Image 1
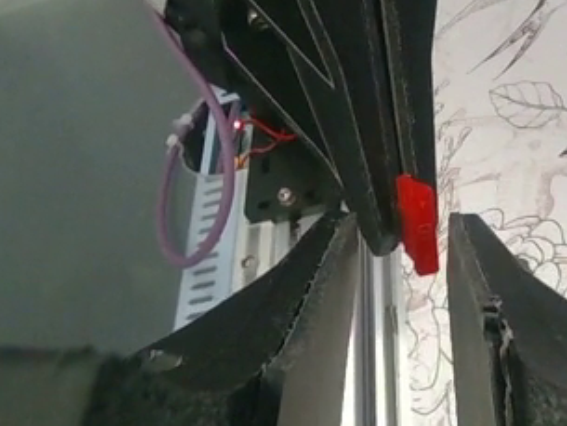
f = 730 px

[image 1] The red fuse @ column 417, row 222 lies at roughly 15.4 cm from the camera.
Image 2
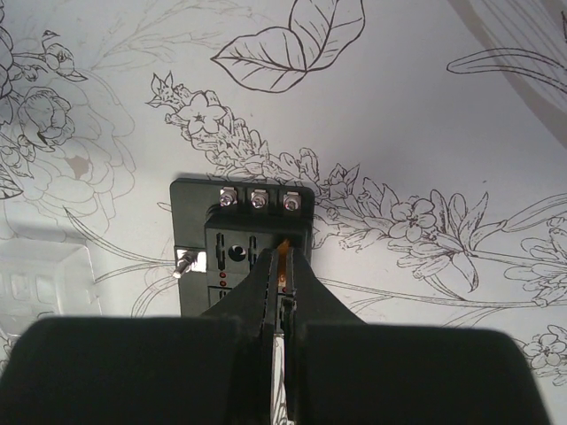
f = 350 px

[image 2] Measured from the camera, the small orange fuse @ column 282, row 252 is 13.7 cm away.
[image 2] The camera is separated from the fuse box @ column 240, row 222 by 16.0 cm.
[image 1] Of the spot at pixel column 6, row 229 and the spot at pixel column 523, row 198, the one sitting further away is the spot at pixel column 6, row 229.
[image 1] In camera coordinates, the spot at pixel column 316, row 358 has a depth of 8.5 cm.
